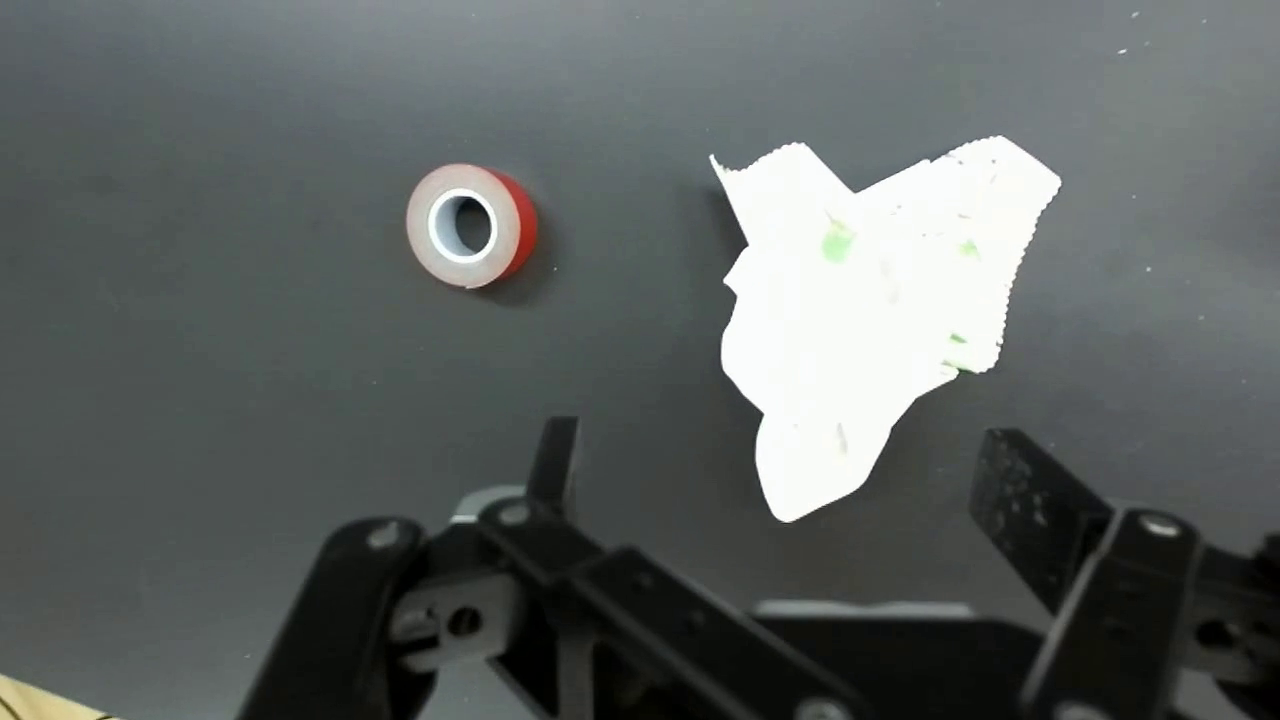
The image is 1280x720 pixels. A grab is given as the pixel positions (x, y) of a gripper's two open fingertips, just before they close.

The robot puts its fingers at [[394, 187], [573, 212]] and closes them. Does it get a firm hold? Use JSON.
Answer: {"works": true}

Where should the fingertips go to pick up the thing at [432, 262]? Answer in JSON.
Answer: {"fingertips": [[468, 142], [492, 306]]}

